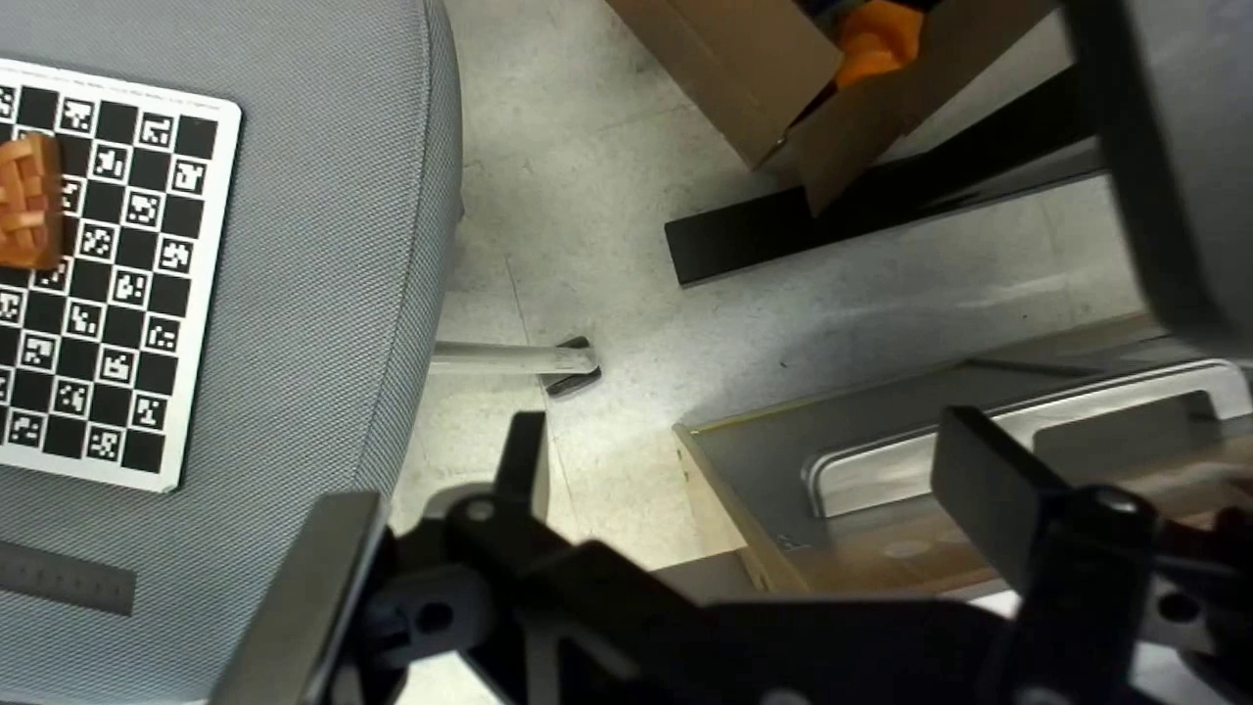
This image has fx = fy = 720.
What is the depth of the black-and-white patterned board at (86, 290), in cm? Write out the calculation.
Physical size: about 20.2 cm
Edges: (56, 473), (122, 81)
Apparent size = sqrt((122 - 56)^2 + (473 - 81)^2) = 398 px
Depth = focal length * physical size / apparent size = 720 * 20.2 / 398 = 36.5 cm
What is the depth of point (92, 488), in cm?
37.3
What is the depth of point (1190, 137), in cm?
11.2
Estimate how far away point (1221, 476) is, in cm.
31.8
